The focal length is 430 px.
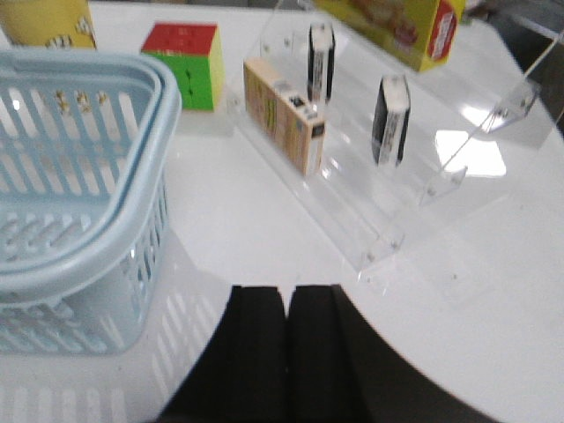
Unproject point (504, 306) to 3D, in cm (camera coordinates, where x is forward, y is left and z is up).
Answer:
(42.6, -21.9, -10.2)

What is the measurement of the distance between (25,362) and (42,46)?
346 millimetres

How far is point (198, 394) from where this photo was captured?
7.1 cm

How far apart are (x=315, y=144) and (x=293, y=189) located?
2.47 inches

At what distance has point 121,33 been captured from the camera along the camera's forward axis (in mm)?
759

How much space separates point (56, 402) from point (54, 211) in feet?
0.669

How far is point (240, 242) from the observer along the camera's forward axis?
0.467 m

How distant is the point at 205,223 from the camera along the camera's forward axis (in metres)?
0.483

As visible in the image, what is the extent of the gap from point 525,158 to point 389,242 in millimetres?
250

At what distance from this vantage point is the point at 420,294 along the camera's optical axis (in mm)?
432

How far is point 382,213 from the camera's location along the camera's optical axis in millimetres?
501

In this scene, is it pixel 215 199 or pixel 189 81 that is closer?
pixel 215 199

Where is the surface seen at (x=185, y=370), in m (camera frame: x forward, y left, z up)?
(0.377, 0.081, -0.146)

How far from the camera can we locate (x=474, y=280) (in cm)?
44.4

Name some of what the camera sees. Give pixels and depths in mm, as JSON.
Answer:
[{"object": "tissue", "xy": [389, 119], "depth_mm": 398}]

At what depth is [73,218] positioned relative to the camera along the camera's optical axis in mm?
474

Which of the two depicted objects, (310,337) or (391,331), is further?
(391,331)

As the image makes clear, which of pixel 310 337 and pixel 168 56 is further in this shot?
pixel 168 56
